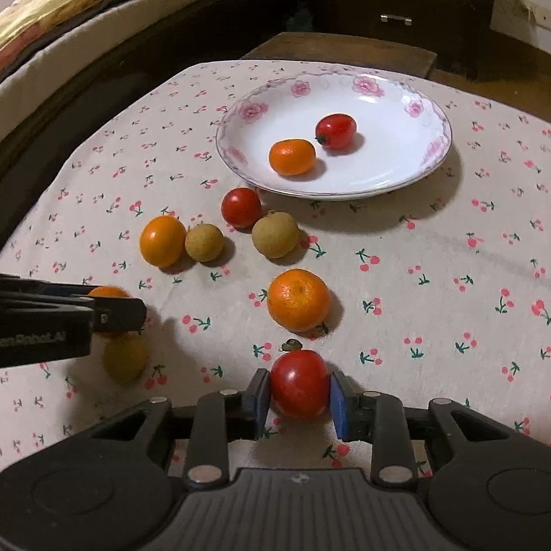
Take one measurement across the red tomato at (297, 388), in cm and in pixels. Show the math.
Real span ≈ 3.1 cm
Edge pixels: (284, 414), (317, 353)
Apparent span = √((317 − 284)² + (414 − 353)²) = 69 px
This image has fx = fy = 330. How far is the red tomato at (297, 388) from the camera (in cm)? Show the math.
Depth = focal length × real span ÷ apparent span = 330 × 3.1 ÷ 69 = 14.8 cm
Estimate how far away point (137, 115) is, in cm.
32.8
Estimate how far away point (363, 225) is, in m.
0.215
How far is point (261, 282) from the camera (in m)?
0.206
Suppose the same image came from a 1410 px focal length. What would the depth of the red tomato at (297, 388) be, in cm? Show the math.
Depth = focal length × real span ÷ apparent span = 1410 × 3.1 ÷ 69 = 63.3 cm
